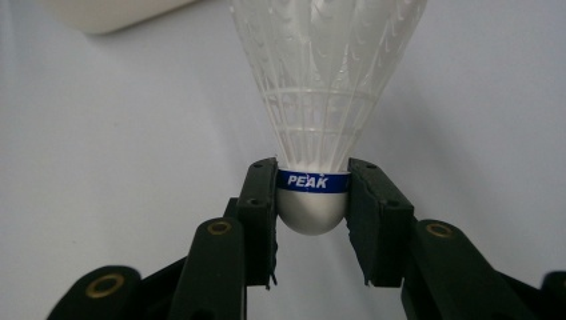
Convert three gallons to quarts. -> 12 quarts
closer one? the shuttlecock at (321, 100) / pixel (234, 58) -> shuttlecock at (321, 100)
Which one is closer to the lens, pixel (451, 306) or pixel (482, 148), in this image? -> pixel (451, 306)
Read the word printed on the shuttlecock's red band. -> The band is blue; it says PEAK.
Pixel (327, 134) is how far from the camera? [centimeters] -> 8.2
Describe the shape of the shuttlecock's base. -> It is rounded, like a dome.
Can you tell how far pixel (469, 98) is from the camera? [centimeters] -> 17.0
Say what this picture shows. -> A black two-fingered gripper holds a white shuttlecock by its base, above a plain pale surface.
